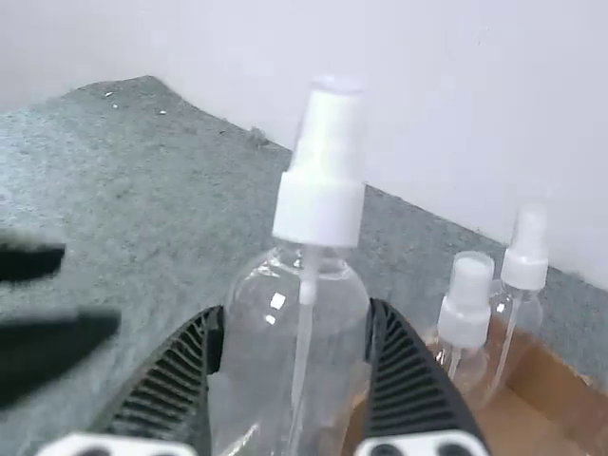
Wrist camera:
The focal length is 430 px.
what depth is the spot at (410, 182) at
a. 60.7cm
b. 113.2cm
a

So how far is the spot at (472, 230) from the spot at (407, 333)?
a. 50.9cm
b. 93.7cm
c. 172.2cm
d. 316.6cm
a

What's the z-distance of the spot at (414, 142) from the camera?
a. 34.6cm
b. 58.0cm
b

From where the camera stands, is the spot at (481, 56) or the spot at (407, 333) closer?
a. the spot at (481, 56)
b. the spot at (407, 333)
b

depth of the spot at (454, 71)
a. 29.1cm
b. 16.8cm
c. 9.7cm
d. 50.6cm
d

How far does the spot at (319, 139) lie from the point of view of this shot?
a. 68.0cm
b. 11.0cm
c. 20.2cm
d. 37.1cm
b

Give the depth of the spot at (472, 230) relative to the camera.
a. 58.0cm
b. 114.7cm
a

